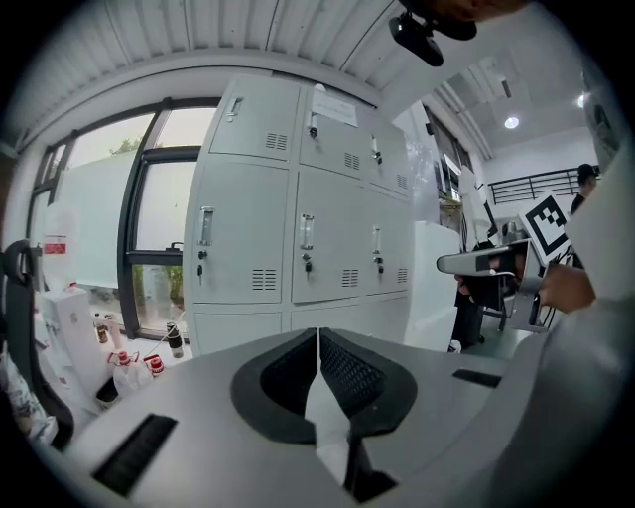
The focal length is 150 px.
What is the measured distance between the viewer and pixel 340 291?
513mm

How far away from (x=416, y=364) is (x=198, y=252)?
452 millimetres

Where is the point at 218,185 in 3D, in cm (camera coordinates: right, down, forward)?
(-28.5, -20.7, 36.8)

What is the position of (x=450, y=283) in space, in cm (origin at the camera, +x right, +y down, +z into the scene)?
(83.8, 17.2, 74.7)

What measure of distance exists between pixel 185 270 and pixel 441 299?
3.800 feet

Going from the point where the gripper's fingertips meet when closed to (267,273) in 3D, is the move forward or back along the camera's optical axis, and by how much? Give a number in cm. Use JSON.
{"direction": "forward", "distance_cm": 31.7}

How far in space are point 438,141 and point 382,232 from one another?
370.9 centimetres

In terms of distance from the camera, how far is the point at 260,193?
0.413m

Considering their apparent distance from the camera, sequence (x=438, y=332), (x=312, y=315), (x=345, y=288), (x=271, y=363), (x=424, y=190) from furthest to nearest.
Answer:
(x=424, y=190) > (x=438, y=332) > (x=345, y=288) > (x=312, y=315) > (x=271, y=363)

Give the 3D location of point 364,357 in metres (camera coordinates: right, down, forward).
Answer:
(0.025, 0.053, 0.068)

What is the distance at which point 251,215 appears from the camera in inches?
15.97

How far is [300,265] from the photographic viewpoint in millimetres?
458

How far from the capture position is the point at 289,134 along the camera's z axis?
0.436 meters

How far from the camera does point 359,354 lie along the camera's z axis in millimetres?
71

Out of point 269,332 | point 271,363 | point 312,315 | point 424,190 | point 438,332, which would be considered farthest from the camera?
point 424,190

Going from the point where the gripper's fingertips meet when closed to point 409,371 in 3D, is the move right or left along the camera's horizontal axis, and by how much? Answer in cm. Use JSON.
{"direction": "right", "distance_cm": 3.3}

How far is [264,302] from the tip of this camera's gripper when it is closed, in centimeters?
36.4

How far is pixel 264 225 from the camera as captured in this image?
42.0 cm

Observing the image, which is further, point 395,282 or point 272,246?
point 395,282

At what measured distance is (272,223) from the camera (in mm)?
429

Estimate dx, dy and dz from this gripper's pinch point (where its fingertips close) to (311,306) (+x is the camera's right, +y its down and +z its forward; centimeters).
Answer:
(-2.7, 11.1, 36.7)

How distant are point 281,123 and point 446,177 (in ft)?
11.143

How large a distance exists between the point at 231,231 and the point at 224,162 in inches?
8.64

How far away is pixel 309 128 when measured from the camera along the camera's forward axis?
0.462 metres

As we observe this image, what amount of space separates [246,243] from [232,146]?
1.042 ft

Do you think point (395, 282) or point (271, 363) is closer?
point (271, 363)
